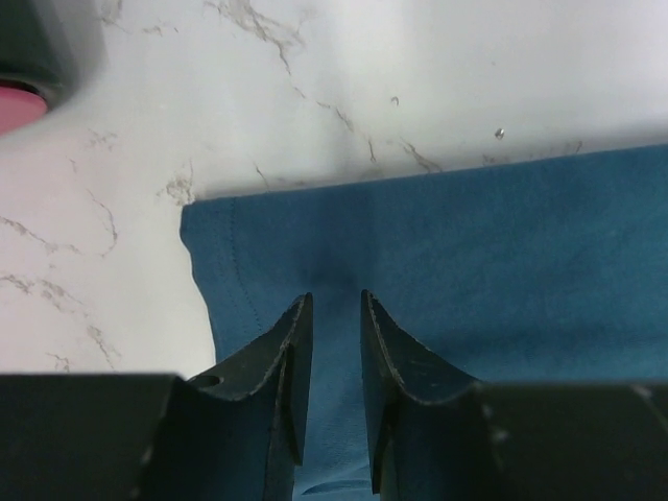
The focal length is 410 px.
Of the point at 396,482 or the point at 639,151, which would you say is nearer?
the point at 396,482

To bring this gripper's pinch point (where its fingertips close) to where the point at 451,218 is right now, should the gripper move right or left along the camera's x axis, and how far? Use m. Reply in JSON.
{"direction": "right", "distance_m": 0.041}

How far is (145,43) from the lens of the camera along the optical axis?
15.9 centimetres

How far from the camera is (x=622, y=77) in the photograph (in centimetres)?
13.4

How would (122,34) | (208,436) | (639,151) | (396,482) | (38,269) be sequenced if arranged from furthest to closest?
(38,269) → (122,34) → (639,151) → (396,482) → (208,436)

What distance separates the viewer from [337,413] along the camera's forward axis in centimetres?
17.2

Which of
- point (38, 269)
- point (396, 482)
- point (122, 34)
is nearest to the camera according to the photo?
point (396, 482)

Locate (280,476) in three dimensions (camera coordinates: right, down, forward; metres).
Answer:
(-0.013, 0.048, 0.087)

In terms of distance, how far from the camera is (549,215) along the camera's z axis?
13.8 centimetres

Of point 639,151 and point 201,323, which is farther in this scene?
point 201,323

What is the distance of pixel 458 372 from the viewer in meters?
0.081

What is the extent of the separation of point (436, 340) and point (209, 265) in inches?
3.80

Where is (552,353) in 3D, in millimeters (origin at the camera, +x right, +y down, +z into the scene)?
(79, 37, 150)

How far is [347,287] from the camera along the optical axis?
0.528 feet

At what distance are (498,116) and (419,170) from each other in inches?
1.30

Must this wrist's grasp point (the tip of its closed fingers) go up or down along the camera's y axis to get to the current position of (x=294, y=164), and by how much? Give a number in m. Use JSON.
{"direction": "up", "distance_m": 0.053}

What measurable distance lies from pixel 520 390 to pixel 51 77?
17.9cm

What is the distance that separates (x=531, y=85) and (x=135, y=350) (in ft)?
0.654

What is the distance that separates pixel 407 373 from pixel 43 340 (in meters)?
0.200

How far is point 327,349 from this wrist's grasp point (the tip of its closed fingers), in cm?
2.8

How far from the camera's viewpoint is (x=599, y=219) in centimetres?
13.7

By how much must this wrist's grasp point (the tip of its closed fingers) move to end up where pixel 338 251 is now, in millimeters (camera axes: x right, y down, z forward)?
(1, -19, 8)

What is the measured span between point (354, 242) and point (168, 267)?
0.084 metres

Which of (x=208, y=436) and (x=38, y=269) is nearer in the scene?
(x=208, y=436)

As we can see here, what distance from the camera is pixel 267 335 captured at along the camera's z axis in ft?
0.340

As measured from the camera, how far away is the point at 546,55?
0.448ft

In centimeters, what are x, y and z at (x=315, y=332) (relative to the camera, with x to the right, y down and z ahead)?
(-1.0, 3.3, 16.7)
